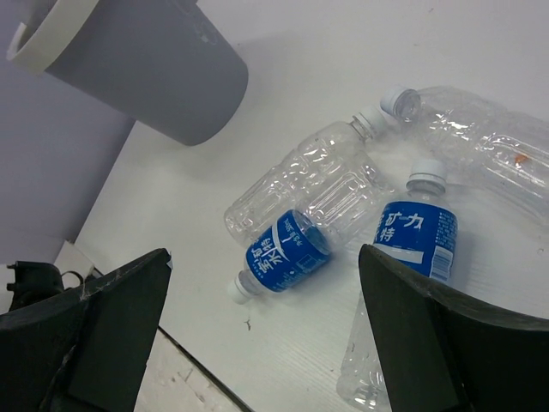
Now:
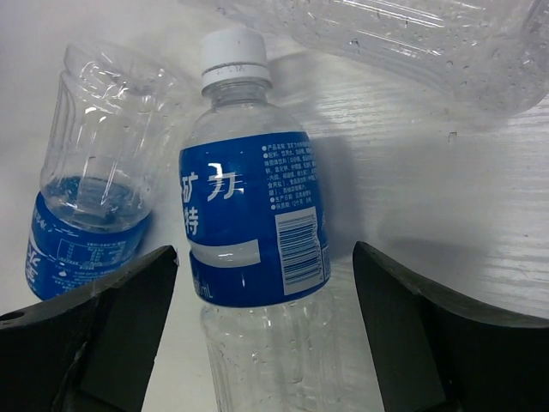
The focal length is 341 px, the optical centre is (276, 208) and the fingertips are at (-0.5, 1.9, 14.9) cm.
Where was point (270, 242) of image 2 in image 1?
[429, 257]
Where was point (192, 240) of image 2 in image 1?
[384, 244]
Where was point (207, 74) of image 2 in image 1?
[415, 175]
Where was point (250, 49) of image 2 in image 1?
[443, 172]
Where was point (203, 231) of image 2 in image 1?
[394, 240]
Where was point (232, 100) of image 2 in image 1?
[423, 189]
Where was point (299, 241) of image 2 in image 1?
[442, 264]
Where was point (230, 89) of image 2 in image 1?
[423, 185]
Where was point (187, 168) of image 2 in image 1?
[395, 210]
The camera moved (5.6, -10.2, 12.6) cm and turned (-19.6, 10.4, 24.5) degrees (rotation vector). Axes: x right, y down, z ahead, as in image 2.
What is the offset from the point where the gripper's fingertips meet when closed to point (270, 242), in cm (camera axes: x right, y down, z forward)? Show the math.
Match in image 1: (429, 257)
Lens distortion: small
Without the rotation = (429, 257) rotated by (19.6, -10.4, -24.5) degrees = (347, 89)
Parallax in y = 89 - 242 = -153 px
Pixels from centre = 89 - 208 = -119 px
Depth = (focal length * move down - pixels from centre * move ahead) / parallax = (341 * (-10.2) - (-119) * 12.6) / (-153) = (-3478.2 - (-1499.4)) / (-153) = -1978.8 / (-153) = 12.9 cm
Right of the camera = (x - centre x) * depth / focal length = (270 - 276) * 12.9 / 341 = -0.2 cm
Down from the camera = (y - centre y) * depth / focal length = (242 - 208) * 12.9 / 341 = 1.3 cm
Offset = (right, down, depth) - fingertips = (-0.2, 1.3, 12.9) - (-0.5, 1.9, 14.9) = (0.3, -0.6, -2.0) cm
Between the fingers? no
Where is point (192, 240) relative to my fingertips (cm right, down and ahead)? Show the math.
Match in image 1: (384, 244)
Lens distortion: small
Without the rotation = (384, 244) rotated by (19.6, -10.4, -24.5) degrees = (303, 94)
Parallax in y = 94 - 240 = -146 px
Pixels from centre = 94 - 208 = -114 px
Depth = (focal length * move down - pixels from centre * move ahead) / parallax = (341 * (-10.2) - (-114) * 12.6) / (-146) = (-3478.2 - (-1436.4)) / (-146) = -2041.8 / (-146) = 14.0 cm
Right of the camera = (x - centre x) * depth / focal length = (192 - 276) * 14.0 / 341 = -3.4 cm
Down from the camera = (y - centre y) * depth / focal length = (240 - 208) * 14.0 / 341 = 1.3 cm
Offset = (right, down, depth) - fingertips = (-3.4, 1.3, 14.0) - (-0.5, 1.9, 14.9) = (-2.9, -0.6, -0.9) cm
Between the fingers? maybe
